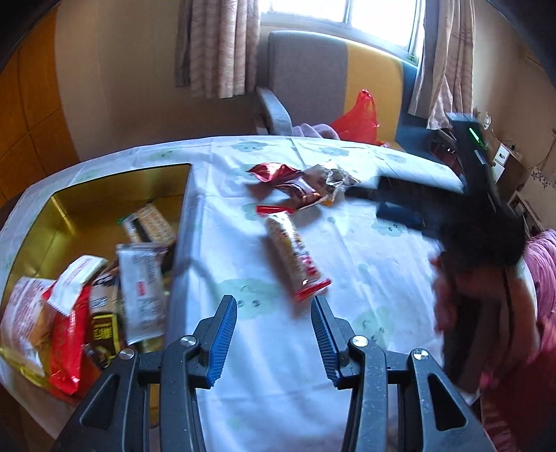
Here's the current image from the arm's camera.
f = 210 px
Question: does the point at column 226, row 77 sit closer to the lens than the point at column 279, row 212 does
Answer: Nope.

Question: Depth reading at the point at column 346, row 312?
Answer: 0.195 meters, roughly.

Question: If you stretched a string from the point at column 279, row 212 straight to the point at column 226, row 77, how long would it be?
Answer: It comes to 0.893 meters.

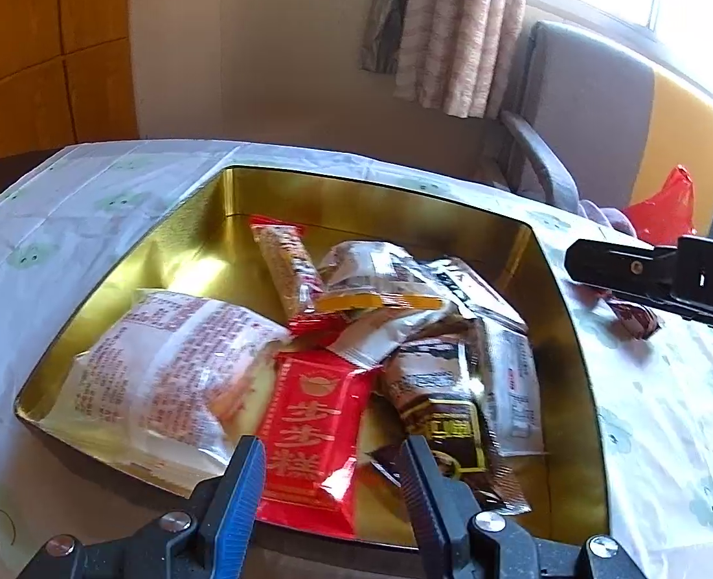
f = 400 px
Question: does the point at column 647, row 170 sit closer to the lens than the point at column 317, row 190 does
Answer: Nope.

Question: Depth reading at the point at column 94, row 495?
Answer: 0.151 meters, roughly.

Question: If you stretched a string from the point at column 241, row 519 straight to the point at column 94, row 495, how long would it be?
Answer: It comes to 0.136 meters.

